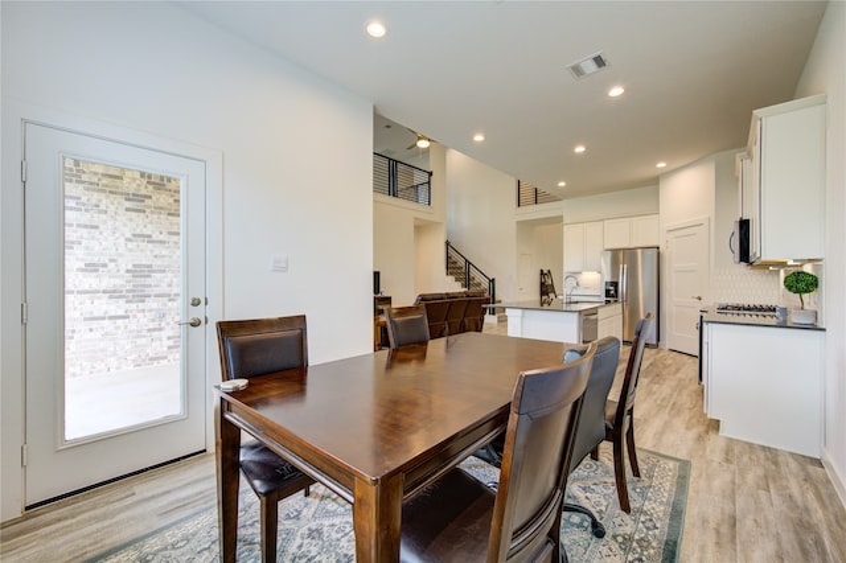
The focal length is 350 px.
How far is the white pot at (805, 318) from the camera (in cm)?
249.4
